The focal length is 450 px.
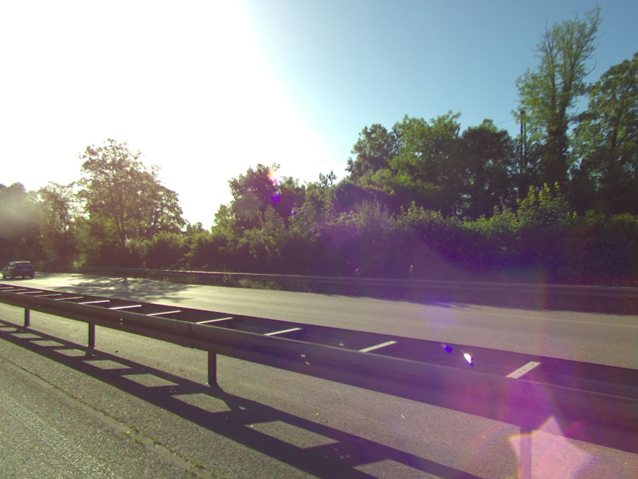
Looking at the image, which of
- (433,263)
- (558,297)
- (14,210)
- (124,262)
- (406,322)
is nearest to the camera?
(406,322)

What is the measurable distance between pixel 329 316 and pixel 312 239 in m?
12.7

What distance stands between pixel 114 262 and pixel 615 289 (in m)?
42.6

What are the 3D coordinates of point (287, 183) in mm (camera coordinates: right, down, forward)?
(-3415, -5917, 49556)

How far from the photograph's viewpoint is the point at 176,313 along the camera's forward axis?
1484 centimetres

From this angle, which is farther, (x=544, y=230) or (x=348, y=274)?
(x=348, y=274)

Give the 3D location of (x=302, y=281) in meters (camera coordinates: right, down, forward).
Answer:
(-0.82, 2.04, 22.92)

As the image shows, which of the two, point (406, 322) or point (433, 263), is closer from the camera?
point (406, 322)

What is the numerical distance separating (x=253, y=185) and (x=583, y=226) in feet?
119

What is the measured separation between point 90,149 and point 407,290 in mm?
39086

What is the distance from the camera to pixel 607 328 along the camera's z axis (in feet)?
34.4

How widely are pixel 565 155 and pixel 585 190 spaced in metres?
9.89

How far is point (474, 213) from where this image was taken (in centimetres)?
3681

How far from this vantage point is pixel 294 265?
85.8 ft

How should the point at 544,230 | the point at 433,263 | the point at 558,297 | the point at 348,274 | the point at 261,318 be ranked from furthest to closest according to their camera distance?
the point at 348,274, the point at 433,263, the point at 544,230, the point at 558,297, the point at 261,318

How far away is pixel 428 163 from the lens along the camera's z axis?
3953cm

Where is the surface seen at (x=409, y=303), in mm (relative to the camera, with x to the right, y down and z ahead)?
(3297, 2276, 16406)

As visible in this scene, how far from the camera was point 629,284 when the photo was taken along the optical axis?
14.3 meters

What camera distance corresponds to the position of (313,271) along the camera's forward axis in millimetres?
24861

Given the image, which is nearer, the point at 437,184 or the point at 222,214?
the point at 437,184

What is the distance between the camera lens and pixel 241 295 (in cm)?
2132

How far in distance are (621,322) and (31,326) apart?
48.4 ft

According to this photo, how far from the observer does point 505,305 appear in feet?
50.0
